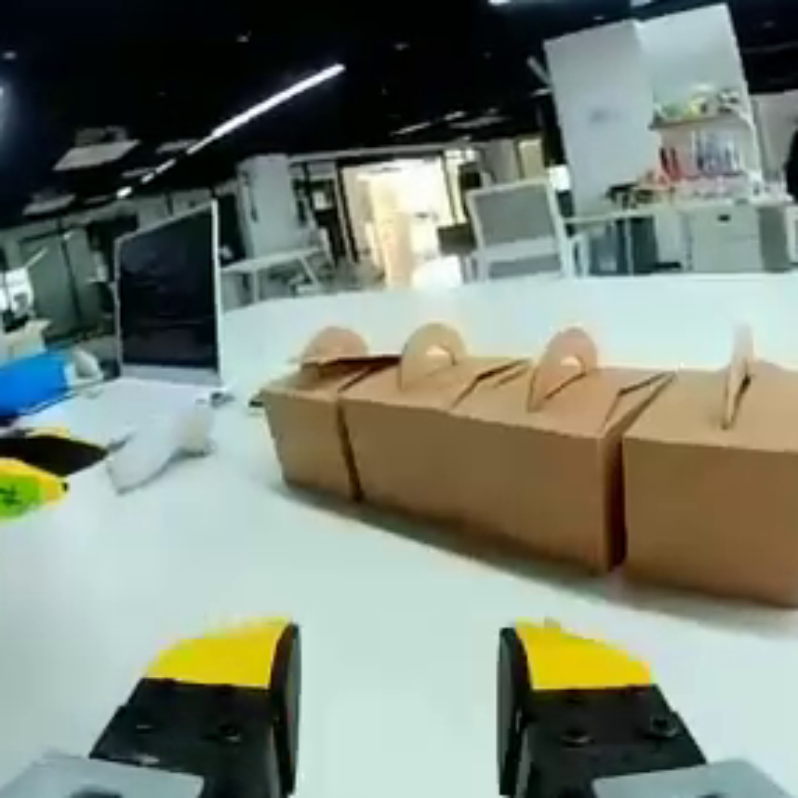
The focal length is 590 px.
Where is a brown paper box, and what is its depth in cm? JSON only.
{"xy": [403, 433], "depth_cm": 36.5}
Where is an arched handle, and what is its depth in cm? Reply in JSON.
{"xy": [570, 355], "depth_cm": 32.6}
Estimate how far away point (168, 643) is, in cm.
28.6
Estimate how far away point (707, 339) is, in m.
0.62
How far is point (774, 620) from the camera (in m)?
0.21
